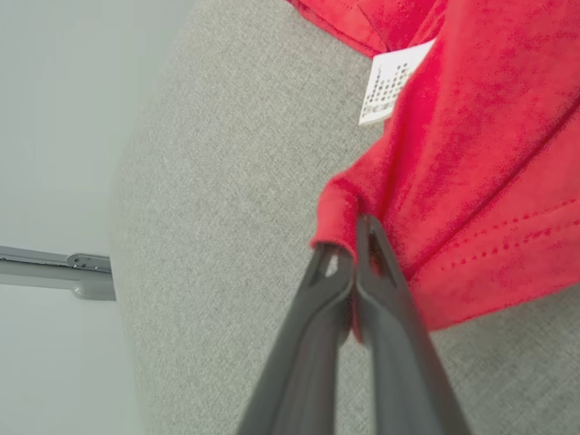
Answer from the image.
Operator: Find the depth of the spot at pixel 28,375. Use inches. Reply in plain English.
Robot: Seen from the camera, the spot at pixel 28,375 lies at a depth of 24.7 inches.
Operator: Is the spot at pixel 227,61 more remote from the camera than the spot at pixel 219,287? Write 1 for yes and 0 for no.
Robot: 1
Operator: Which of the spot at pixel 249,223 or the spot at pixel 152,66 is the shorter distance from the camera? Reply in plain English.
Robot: Looking at the spot at pixel 249,223 and the spot at pixel 152,66, the camera sits closer to the spot at pixel 249,223.
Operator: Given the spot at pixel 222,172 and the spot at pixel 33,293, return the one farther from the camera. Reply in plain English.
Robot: Looking at the spot at pixel 222,172 and the spot at pixel 33,293, the one further back is the spot at pixel 33,293.
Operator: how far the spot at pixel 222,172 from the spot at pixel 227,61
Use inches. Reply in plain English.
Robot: Straight-line distance, the spot at pixel 222,172 to the spot at pixel 227,61: 3.3 inches.
